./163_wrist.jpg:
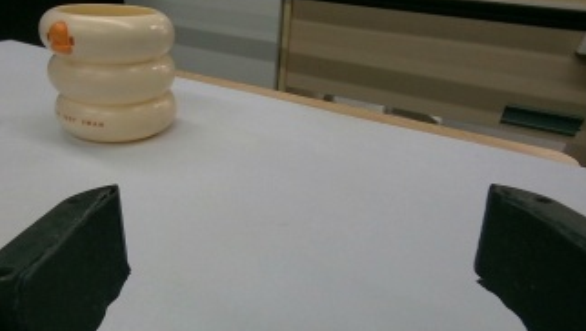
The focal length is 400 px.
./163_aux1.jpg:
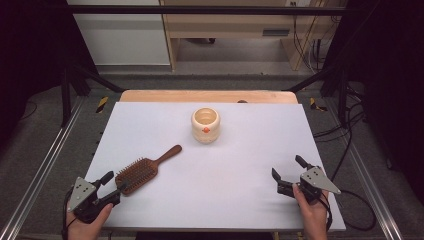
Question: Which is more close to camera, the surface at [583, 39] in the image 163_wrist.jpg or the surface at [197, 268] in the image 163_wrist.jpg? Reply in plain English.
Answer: Checking the surface at [583, 39] in the image 163_wrist.jpg against the surface at [197, 268] in the image 163_wrist.jpg, the one with less depth is the surface at [197, 268] in the image 163_wrist.jpg.

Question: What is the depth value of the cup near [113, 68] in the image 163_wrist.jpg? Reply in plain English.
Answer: The cup near [113, 68] in the image 163_wrist.jpg appears at a camera distance of 29.7 cm.

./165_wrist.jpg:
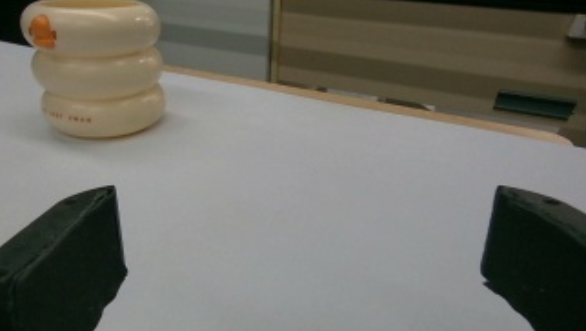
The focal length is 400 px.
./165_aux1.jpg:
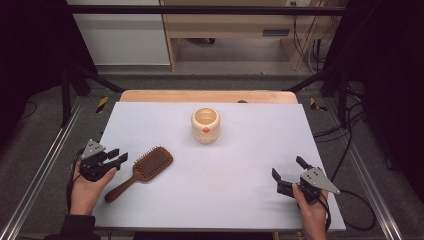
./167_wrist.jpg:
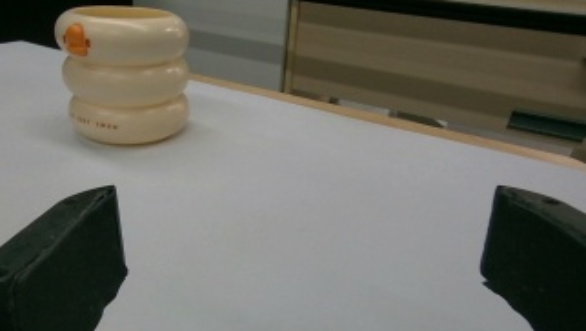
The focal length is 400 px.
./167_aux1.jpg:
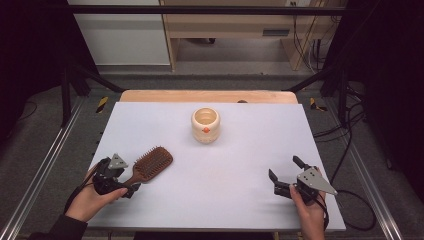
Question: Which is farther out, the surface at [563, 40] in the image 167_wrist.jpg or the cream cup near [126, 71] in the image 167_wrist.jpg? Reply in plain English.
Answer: Ranking the surface at [563, 40] in the image 167_wrist.jpg and the cream cup near [126, 71] in the image 167_wrist.jpg by depth, the farther comes out as the surface at [563, 40] in the image 167_wrist.jpg.

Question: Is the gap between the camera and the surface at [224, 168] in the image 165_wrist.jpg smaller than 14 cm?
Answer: Nope.

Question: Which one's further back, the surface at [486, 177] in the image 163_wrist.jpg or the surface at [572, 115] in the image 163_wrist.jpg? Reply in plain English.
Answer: Of the two, the surface at [486, 177] in the image 163_wrist.jpg and the surface at [572, 115] in the image 163_wrist.jpg, the farther is the surface at [572, 115] in the image 163_wrist.jpg.

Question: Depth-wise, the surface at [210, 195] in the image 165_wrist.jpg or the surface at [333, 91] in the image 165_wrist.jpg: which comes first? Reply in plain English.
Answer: Between the surface at [210, 195] in the image 165_wrist.jpg and the surface at [333, 91] in the image 165_wrist.jpg, the lens is nearest to the surface at [210, 195] in the image 165_wrist.jpg.

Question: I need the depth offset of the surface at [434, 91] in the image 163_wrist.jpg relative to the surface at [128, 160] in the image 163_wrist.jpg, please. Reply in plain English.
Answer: The surface at [434, 91] in the image 163_wrist.jpg sits deeper in the scene than the surface at [128, 160] in the image 163_wrist.jpg, by 109.7 cm.

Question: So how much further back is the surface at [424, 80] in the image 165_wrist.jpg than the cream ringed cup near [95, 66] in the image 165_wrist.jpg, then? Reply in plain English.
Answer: The depth of the surface at [424, 80] in the image 165_wrist.jpg exceeds that of the cream ringed cup near [95, 66] in the image 165_wrist.jpg by 110.7 cm.

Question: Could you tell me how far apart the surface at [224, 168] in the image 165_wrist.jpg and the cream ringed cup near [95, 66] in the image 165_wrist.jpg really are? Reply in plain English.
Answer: The distance from the surface at [224, 168] in the image 165_wrist.jpg to the cream ringed cup near [95, 66] in the image 165_wrist.jpg is 12.4 cm.

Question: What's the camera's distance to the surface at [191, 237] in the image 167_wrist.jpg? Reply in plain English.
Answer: The distance from the camera to the surface at [191, 237] in the image 167_wrist.jpg is 22.7 cm.

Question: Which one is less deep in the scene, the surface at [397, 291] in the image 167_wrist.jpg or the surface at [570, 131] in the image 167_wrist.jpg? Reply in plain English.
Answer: Of the surface at [397, 291] in the image 167_wrist.jpg and the surface at [570, 131] in the image 167_wrist.jpg, the one in front from the camera's view is the surface at [397, 291] in the image 167_wrist.jpg.

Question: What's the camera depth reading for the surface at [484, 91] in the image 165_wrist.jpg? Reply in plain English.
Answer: Judging by eye, the surface at [484, 91] in the image 165_wrist.jpg is 134.1 cm from the camera.

